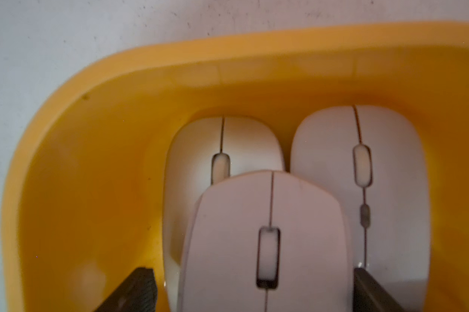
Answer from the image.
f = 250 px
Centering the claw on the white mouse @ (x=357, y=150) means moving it 0.04 m right and 0.04 m up.
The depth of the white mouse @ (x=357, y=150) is 0.10 m.
